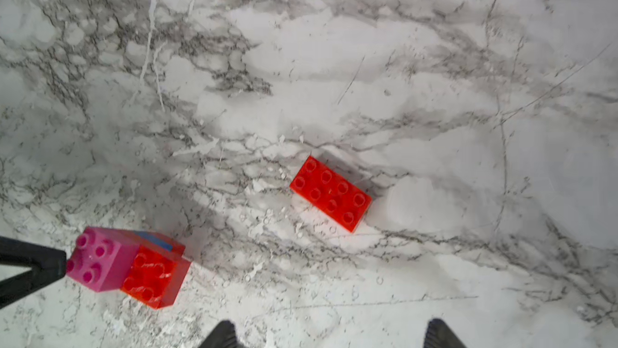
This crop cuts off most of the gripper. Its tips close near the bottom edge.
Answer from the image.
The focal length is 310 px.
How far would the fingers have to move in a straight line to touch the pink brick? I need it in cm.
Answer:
19.1
